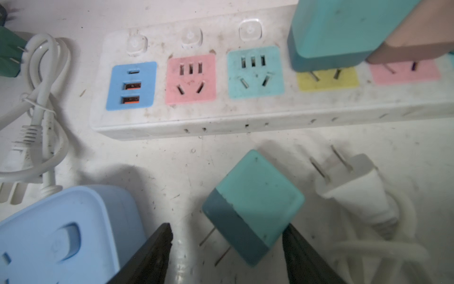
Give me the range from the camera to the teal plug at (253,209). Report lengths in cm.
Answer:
7.7
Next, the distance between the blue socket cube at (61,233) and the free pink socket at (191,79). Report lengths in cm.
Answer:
11.0
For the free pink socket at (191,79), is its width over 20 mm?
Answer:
yes
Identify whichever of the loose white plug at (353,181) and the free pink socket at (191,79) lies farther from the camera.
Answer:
free pink socket
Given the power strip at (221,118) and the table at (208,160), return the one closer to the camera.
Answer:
power strip
